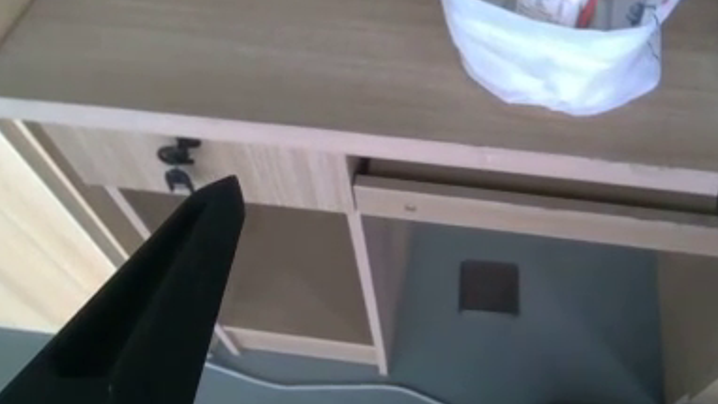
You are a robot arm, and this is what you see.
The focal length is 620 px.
Q: Depth of the spot at (260, 70) from the viewer (cm)? Digits only.
A: 53.3
Q: Depth of the spot at (324, 14) from the viewer (cm)? Digits only.
A: 57.0
Q: Depth of the spot at (393, 277) from the viewer (cm)? Digits only.
A: 99.7
Q: Depth of the spot at (666, 286) from the viewer (cm)? Digits only.
A: 107.3
Q: Depth of the spot at (10, 4) from the viewer (cm)? Digits only.
A: 58.0
Q: Depth of the spot at (235, 356) from the viewer (cm)? Digits only.
A: 112.6
